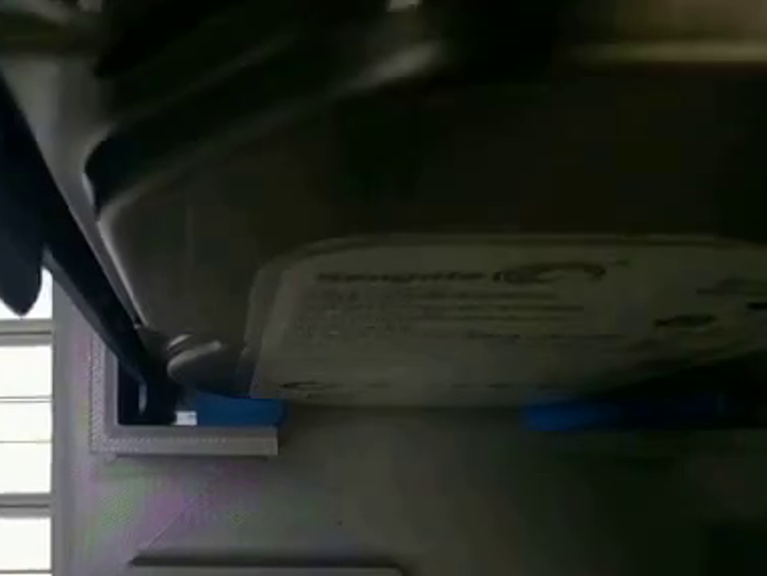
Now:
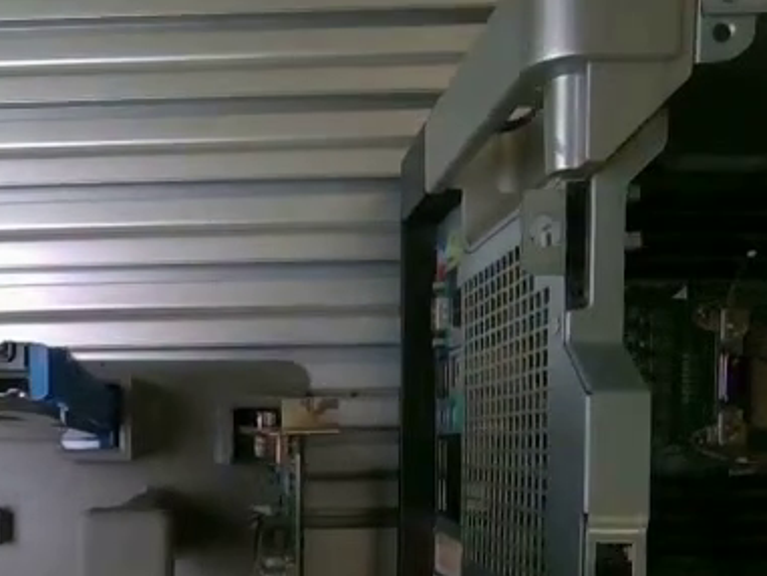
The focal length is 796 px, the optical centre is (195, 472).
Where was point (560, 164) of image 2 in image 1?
out of view
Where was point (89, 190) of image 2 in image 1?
out of view
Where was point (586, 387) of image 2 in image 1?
out of view
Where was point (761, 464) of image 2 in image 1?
out of view
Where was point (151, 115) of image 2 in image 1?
out of view
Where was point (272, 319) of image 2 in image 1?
out of view
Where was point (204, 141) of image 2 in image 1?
out of view
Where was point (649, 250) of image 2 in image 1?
out of view
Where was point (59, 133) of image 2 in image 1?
out of view
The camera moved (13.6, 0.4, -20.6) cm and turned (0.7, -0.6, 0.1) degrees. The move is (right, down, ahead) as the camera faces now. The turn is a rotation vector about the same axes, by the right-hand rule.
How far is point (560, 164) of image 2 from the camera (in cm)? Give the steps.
Match in image 1: out of view, so can't triangulate
Estimated depth: about 21.8 cm
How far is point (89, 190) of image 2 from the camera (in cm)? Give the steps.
Match in image 1: out of view, so can't triangulate
Estimated depth: about 38.2 cm
